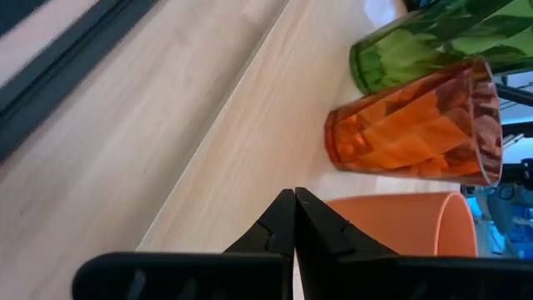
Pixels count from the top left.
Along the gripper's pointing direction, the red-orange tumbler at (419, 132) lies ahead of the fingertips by 0.083 metres.
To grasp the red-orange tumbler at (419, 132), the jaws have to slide right.
